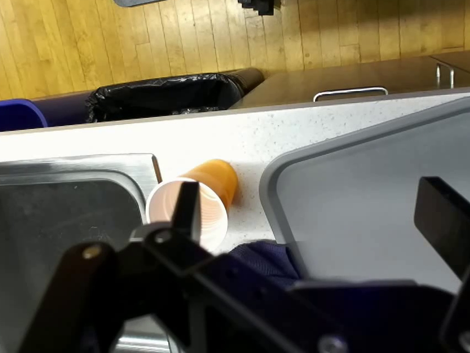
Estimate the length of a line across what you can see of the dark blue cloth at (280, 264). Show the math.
Physical span ≈ 8.1 cm
Edges: (246, 243), (300, 276)
Span in pixels = sqrt((300 - 246)^2 + (276 - 243)^2) = 63 px
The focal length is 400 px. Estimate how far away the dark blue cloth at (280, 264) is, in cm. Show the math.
Distance = focal length * physical span / span in pixels = 400 * 8.1 / 63 = 51.4 cm
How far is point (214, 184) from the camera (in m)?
0.449
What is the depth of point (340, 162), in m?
0.489
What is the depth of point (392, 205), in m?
0.488
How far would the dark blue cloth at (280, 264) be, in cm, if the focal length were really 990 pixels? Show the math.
Distance = focal length * physical span / span in pixels = 990 * 8.1 / 63 = 127.3 cm
